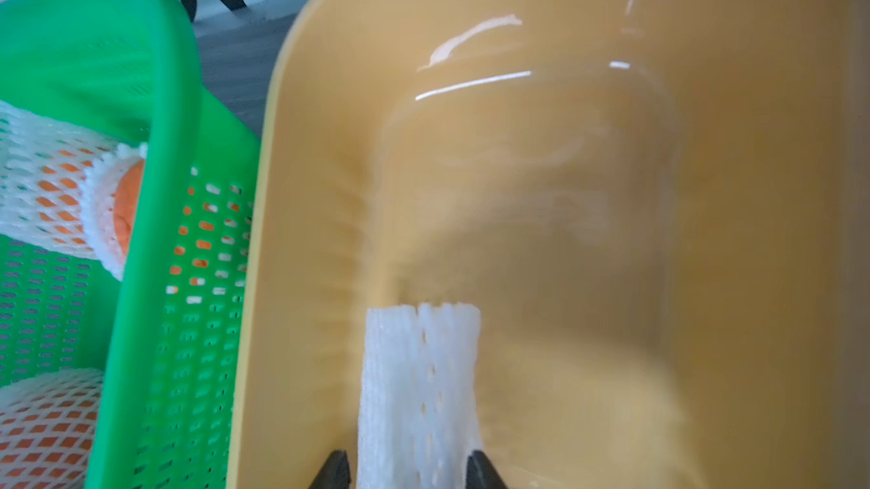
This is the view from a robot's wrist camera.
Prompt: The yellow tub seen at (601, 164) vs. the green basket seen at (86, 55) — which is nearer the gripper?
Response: yellow tub

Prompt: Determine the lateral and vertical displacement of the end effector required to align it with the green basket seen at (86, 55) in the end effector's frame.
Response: left 0.157 m / up 0.109 m

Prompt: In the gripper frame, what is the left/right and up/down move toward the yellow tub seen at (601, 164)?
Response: right 0.079 m / up 0.068 m

